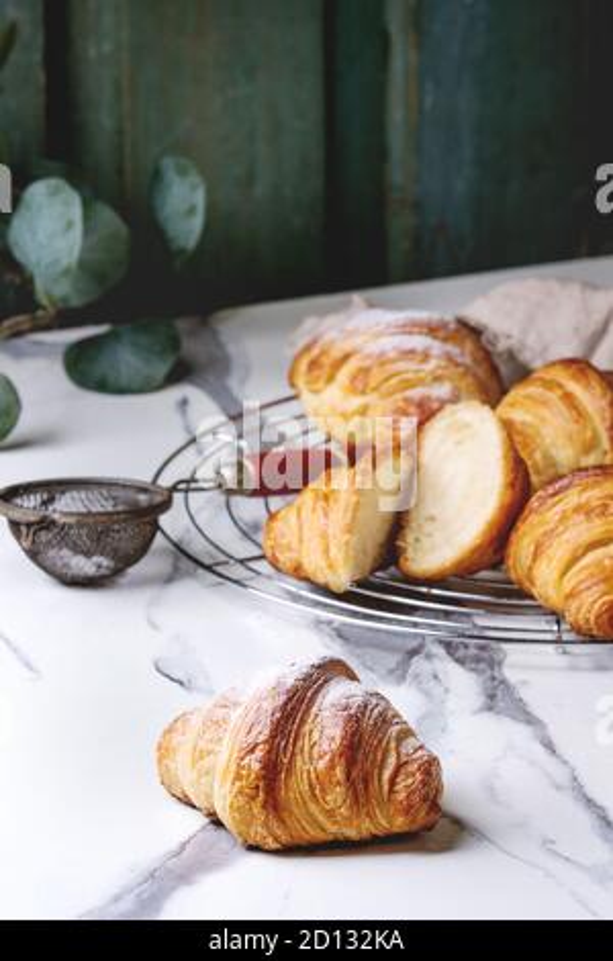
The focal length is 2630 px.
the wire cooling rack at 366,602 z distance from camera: 1.31 metres
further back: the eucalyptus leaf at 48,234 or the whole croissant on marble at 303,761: the eucalyptus leaf
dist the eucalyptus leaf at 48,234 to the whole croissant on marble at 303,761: 0.64 metres
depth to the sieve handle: 1.43 metres
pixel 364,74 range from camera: 2.03 metres
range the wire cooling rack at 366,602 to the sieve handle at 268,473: 0.14 metres
